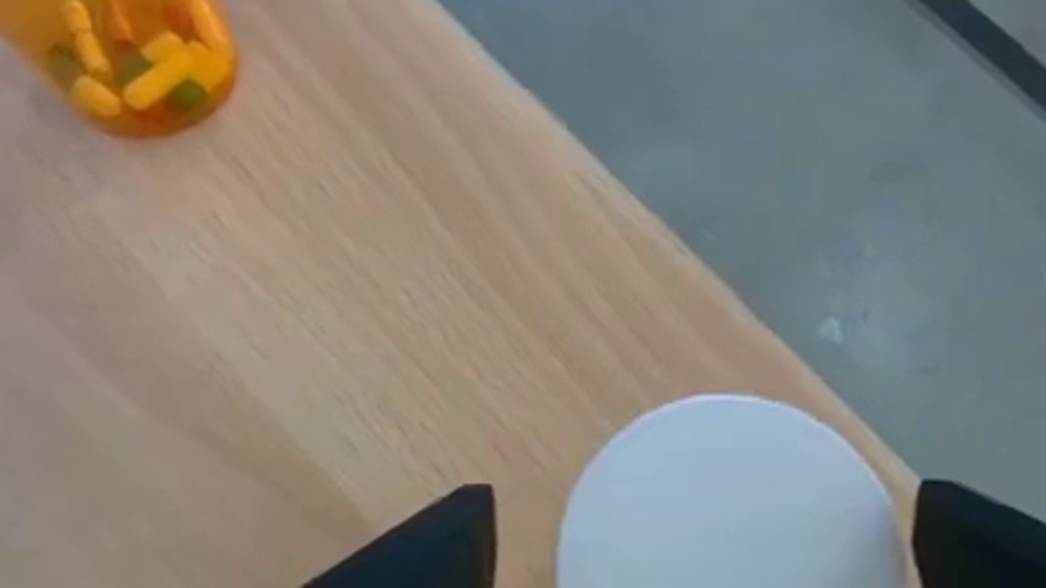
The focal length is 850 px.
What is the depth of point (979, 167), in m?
1.400
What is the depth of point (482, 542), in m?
0.097
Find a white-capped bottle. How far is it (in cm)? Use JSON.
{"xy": [727, 571], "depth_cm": 10.6}
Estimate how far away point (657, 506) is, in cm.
10.7
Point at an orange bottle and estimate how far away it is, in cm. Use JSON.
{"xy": [100, 27], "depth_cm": 15.9}
